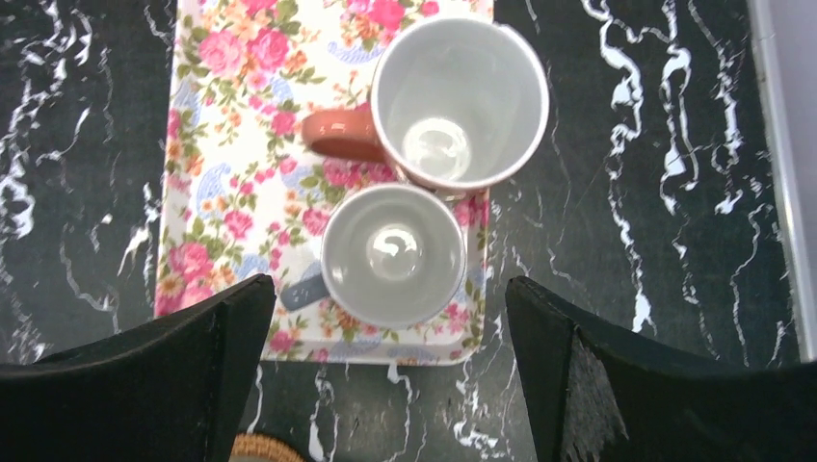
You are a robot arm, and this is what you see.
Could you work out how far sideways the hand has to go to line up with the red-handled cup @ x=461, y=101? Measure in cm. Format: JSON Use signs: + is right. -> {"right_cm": 4.2}
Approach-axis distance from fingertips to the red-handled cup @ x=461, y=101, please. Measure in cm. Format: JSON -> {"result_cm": 14.5}
